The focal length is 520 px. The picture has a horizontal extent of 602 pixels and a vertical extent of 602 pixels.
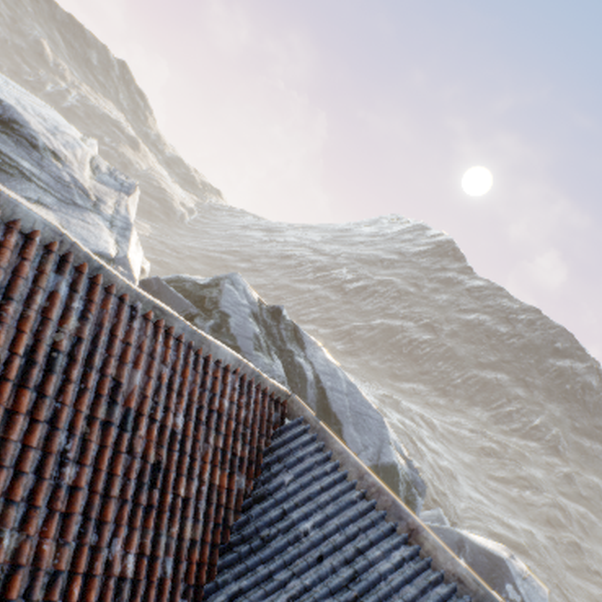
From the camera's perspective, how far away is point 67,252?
16.1 ft

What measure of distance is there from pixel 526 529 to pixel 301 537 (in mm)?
52600

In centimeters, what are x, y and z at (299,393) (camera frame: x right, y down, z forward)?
(-9, 412, 2242)

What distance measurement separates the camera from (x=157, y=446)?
214 inches

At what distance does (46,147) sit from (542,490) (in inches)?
2630

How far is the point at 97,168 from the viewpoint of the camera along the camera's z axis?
22.7 m

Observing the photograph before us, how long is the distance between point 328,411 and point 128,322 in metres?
18.0

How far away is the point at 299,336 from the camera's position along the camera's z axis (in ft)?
81.4

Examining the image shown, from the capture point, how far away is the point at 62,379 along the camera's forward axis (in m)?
4.59

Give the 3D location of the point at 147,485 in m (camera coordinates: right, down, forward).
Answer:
(-1.57, 1.90, 5.19)

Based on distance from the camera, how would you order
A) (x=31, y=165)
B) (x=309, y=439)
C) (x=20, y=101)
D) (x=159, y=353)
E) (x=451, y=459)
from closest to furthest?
(x=159, y=353) < (x=309, y=439) < (x=31, y=165) < (x=20, y=101) < (x=451, y=459)

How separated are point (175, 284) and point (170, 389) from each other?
21920mm

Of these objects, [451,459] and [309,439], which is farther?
[451,459]

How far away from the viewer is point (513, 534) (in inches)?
1862

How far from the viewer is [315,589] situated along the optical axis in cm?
558

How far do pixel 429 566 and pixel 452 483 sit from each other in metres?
49.8

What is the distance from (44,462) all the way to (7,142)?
17.9 m

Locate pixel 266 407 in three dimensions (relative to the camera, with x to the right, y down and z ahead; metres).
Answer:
(-0.50, 1.55, 7.41)

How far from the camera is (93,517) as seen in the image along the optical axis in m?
4.48

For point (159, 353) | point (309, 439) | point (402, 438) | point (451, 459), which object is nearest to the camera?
point (159, 353)

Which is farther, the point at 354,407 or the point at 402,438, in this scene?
the point at 402,438

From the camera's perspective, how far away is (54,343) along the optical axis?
4.58m
